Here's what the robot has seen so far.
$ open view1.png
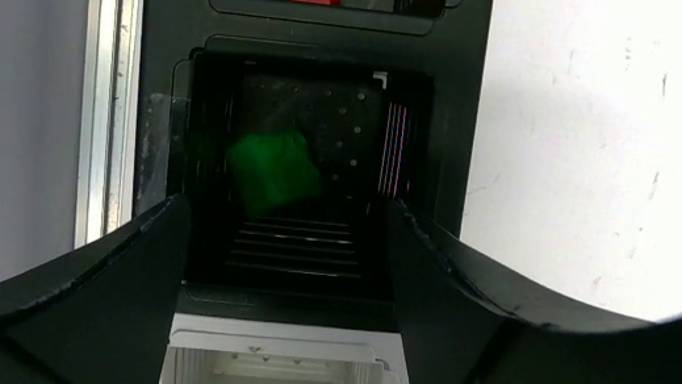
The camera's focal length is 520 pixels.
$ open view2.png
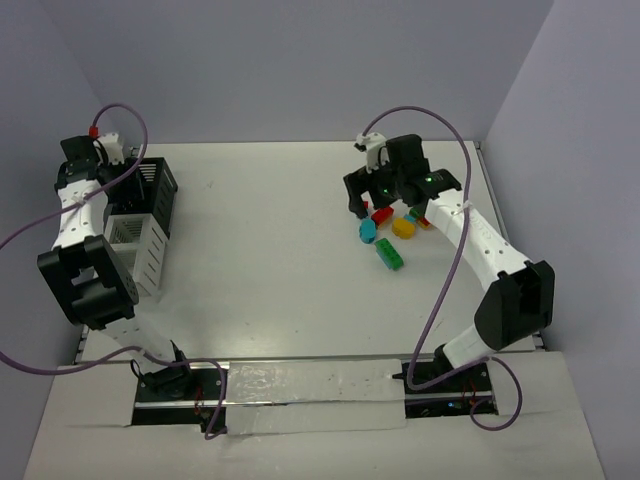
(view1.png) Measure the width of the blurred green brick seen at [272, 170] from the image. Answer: 4.0 cm.
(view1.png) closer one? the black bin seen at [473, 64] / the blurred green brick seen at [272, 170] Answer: The black bin.
